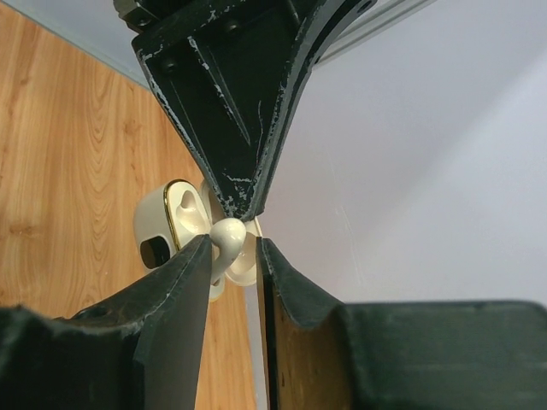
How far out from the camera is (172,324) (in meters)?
0.081

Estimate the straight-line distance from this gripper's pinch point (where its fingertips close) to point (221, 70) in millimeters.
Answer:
73

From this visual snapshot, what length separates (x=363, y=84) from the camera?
707 mm

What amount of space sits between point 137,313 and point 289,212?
653 millimetres

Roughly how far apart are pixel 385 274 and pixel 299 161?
10.88 inches

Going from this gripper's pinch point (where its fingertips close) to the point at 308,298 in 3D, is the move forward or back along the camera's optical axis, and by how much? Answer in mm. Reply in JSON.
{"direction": "back", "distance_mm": 64}

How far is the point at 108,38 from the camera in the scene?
635 millimetres

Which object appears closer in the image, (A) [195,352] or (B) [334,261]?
(A) [195,352]

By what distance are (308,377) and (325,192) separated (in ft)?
2.116

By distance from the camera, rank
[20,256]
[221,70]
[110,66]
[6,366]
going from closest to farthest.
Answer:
[6,366] < [221,70] < [20,256] < [110,66]

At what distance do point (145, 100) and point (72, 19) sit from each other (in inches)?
6.79

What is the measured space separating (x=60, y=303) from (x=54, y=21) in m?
0.437

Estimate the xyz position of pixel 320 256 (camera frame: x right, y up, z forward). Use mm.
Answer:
(82, -92, 665)

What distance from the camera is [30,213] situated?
42.3 cm

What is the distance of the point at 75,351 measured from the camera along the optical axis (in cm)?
4.4

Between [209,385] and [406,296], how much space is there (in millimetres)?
336

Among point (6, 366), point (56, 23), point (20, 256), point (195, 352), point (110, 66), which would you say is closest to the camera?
point (6, 366)

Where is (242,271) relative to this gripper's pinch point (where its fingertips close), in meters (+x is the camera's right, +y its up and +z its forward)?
(0.003, -0.011, 0.009)

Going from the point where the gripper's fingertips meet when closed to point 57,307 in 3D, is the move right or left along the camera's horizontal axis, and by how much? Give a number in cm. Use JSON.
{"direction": "left", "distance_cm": 23.9}

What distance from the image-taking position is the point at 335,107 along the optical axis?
727 mm

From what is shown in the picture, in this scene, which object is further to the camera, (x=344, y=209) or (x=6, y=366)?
(x=344, y=209)

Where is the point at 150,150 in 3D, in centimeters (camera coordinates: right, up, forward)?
(-21.9, 9.7, 63.9)

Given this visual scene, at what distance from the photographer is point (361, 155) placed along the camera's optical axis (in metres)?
0.671

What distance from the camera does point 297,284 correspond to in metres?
0.094

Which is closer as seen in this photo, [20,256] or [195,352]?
[195,352]

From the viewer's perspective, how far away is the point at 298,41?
0.440 feet

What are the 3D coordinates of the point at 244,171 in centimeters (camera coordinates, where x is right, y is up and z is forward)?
(-1.3, 1.4, 15.6)
